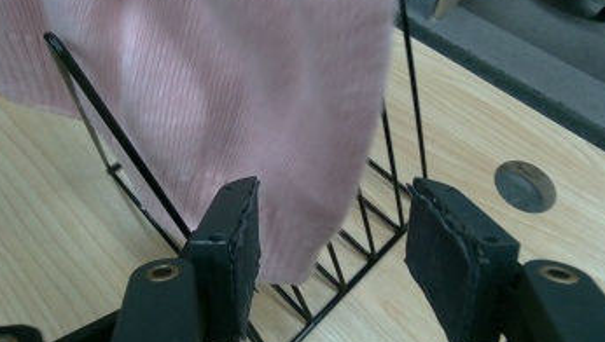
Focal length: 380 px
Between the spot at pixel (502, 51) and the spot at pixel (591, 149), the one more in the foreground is the spot at pixel (591, 149).
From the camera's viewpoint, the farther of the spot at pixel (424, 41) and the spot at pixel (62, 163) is the spot at pixel (424, 41).
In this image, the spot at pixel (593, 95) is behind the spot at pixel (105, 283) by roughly 1.0 m.
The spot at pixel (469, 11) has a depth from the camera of 1.4 m.
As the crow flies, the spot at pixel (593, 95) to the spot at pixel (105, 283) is 1.5 m.
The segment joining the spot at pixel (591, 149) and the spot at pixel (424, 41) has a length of 1.1 m.
